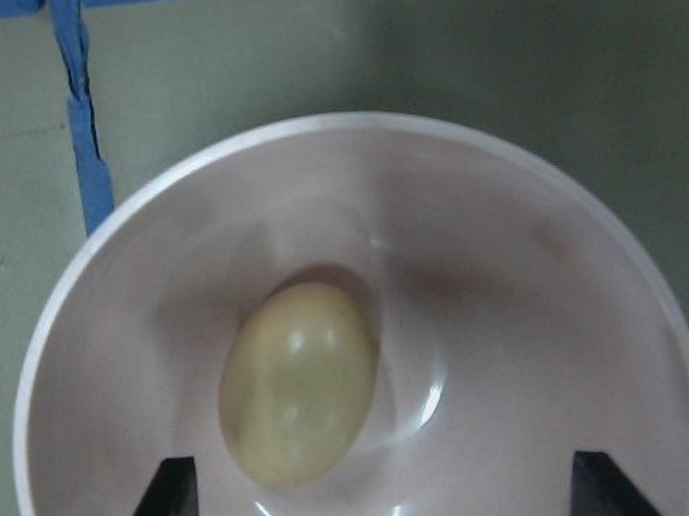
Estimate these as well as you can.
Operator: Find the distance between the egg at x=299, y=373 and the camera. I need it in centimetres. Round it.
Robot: 18
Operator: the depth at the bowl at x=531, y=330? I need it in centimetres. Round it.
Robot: 18
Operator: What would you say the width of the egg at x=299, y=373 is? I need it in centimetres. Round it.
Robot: 4
